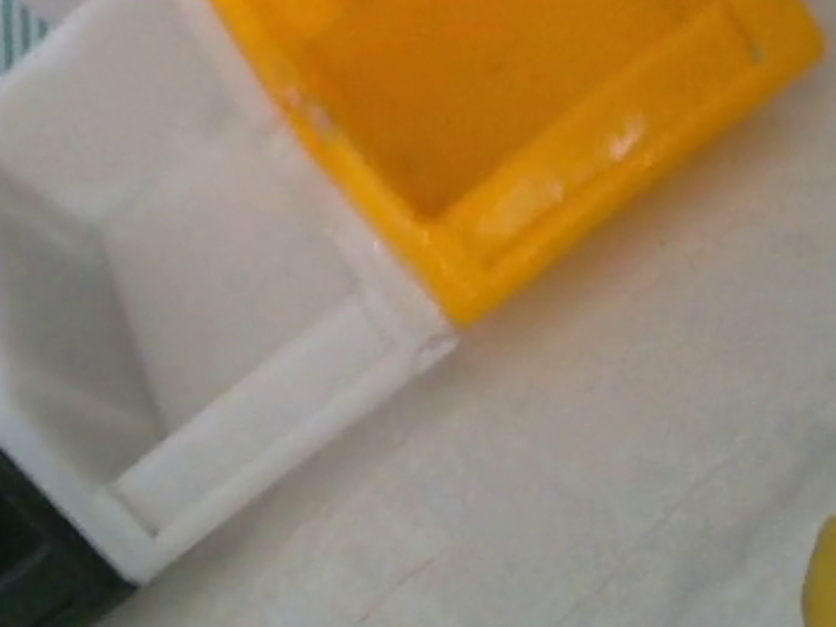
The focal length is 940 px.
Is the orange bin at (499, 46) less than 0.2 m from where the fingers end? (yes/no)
No
